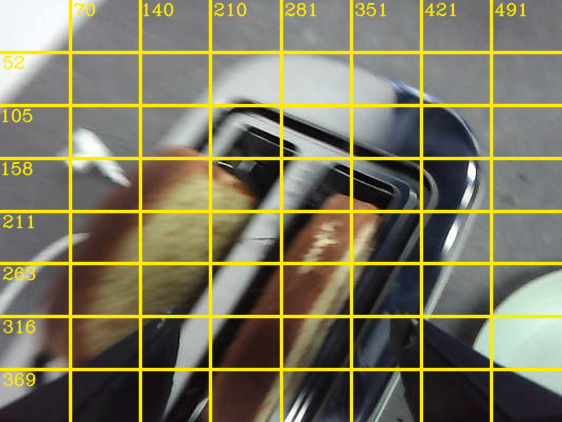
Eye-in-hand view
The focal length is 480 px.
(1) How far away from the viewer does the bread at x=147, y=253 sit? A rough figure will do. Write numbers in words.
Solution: Eight inches.
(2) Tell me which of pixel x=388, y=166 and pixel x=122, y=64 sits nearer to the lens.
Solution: Pixel x=388, y=166.
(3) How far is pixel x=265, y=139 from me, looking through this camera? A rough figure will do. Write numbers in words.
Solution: Ten inches.
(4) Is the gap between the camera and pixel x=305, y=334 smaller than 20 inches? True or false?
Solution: True.
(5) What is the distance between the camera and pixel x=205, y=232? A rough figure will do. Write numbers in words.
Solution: Nine inches.
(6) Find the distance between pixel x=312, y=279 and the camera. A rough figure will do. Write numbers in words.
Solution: Seven inches.
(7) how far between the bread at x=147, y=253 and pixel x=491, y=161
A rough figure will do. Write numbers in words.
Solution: Thirteen inches.
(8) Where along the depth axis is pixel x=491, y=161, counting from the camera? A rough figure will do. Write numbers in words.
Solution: Sixteen inches.
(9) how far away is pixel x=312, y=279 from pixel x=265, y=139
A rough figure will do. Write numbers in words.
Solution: Four inches.
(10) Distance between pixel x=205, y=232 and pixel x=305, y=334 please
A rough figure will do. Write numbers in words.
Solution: Three inches.
